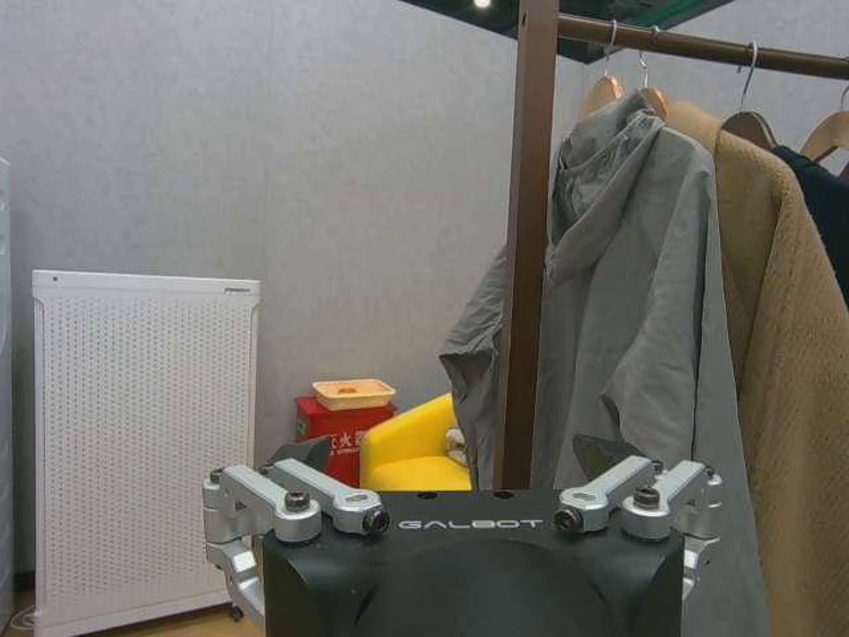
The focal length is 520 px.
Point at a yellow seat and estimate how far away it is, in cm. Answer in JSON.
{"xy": [402, 451], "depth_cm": 192.8}
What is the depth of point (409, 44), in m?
2.126
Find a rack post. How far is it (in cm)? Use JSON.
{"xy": [532, 98], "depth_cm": 60.1}
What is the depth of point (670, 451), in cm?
37.8
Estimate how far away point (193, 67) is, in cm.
176.3
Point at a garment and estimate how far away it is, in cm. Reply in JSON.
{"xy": [634, 354], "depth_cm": 42.6}
